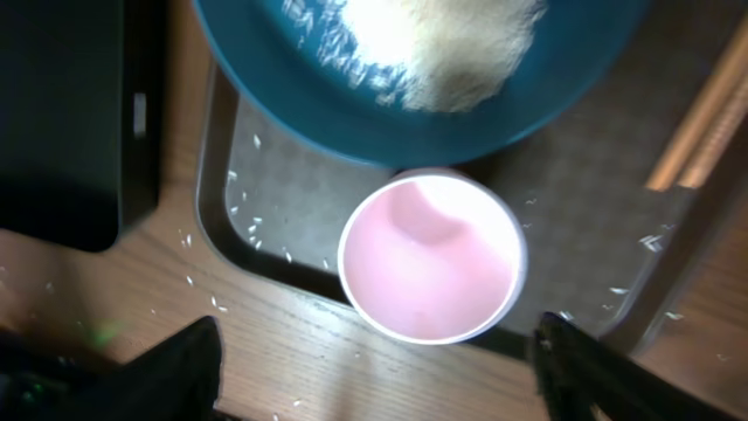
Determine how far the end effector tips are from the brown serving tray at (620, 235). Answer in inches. 7.9 inches
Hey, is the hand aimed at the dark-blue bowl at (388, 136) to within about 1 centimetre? No
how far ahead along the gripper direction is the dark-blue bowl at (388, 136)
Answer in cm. 13.2 centimetres
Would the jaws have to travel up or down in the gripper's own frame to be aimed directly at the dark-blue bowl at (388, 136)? Up
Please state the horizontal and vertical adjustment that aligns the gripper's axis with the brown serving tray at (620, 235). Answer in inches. 5.9 inches to the right and 1.5 inches down
